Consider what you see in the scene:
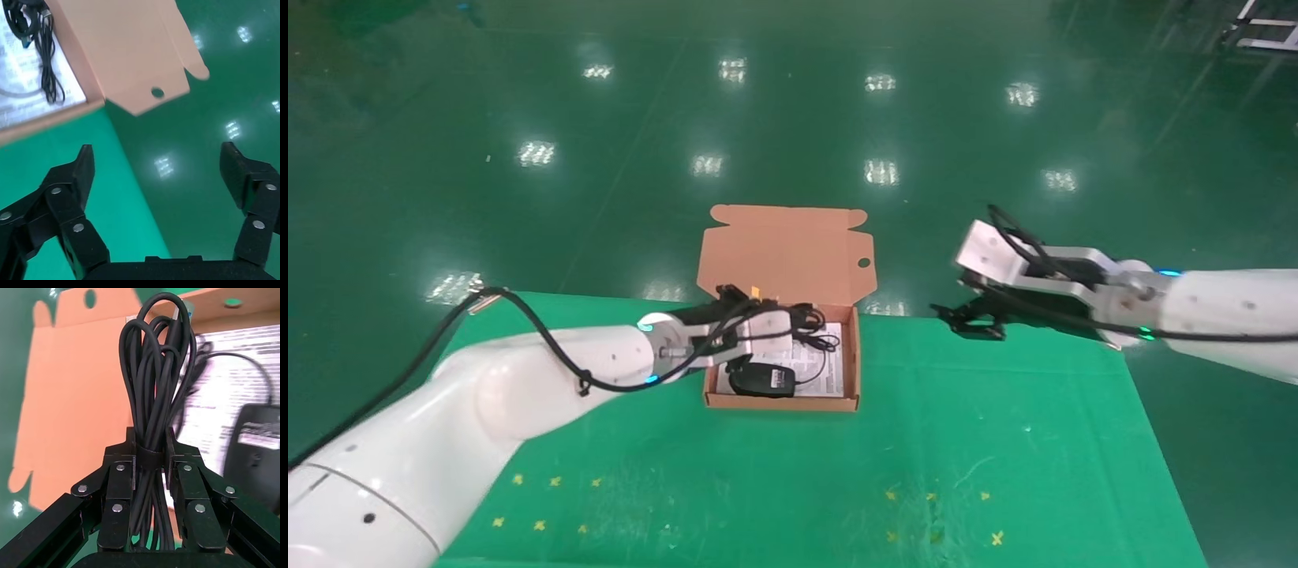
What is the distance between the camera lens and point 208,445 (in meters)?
0.261

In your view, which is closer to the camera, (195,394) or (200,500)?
(200,500)

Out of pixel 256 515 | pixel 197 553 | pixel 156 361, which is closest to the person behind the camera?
pixel 197 553

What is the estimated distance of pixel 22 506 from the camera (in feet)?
1.679

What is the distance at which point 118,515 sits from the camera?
0.301ft

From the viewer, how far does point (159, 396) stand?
140 millimetres

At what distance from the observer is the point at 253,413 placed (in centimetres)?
22.2

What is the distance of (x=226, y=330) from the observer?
0.832 ft

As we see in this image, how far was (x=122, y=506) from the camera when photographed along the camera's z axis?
0.096 meters

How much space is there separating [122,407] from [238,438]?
5.44 inches

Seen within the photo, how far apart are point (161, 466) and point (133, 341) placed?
0.243 feet

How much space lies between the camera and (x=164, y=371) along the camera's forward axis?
0.449 ft

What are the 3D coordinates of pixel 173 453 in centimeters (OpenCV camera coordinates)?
(1.7, 1.3, 13.5)

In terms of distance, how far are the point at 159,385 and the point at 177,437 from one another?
15.2 cm

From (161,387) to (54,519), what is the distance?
0.278 feet

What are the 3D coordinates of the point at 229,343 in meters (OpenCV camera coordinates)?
(0.088, -0.083, 0.250)

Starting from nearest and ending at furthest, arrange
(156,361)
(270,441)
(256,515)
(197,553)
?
(197,553)
(256,515)
(156,361)
(270,441)

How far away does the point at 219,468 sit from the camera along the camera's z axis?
9.99 inches

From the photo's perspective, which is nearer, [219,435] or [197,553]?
[197,553]

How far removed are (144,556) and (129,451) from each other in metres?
0.072

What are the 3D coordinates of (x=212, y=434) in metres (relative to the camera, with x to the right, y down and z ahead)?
(0.074, 0.006, 0.259)

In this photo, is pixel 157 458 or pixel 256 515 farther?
pixel 157 458

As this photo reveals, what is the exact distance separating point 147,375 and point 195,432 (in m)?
0.144
